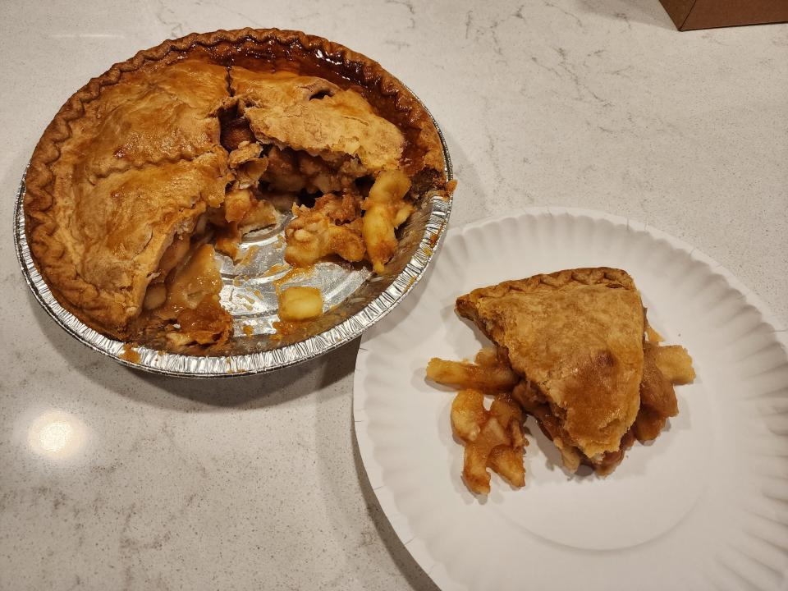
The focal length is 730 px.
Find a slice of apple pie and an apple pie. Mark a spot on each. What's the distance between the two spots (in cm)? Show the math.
Slice of apple pie: at (575, 361), depth ≈ 35.4 cm
Apple pie: at (221, 176), depth ≈ 40.4 cm
Gap across the image ≈ 20.7 cm
Depth gap = 40.4 - 35.4 = 5.0 cm
Straight-line distance = sqrt(gap across the image^2 + depth gap^2) = sqrt(20.7^2 + 5.0^2) = 21.3 cm
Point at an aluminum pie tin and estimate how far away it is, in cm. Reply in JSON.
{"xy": [260, 295], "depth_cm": 41.1}
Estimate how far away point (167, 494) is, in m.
0.371
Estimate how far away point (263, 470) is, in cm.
37.8
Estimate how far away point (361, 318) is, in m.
0.372
